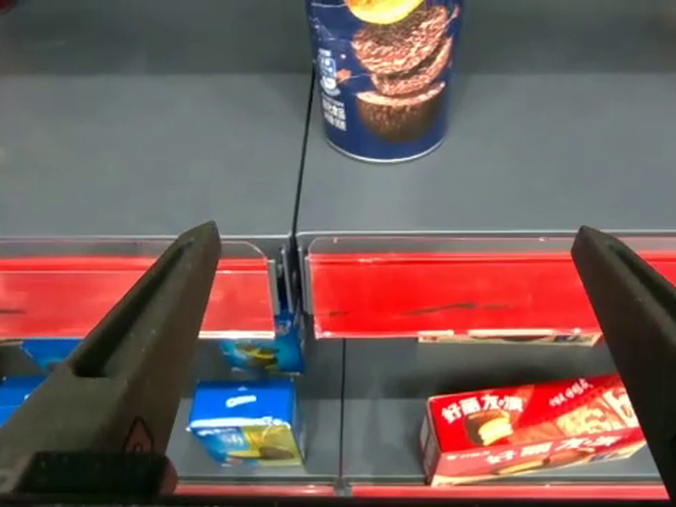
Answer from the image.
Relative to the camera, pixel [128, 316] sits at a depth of 88 millimetres.
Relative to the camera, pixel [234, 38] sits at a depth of 334 millimetres.
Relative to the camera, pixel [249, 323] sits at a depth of 221 millimetres.
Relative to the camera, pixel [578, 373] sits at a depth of 584 millimetres.
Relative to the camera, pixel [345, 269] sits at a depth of 204 millimetres.
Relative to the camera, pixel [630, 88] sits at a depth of 272 millimetres.
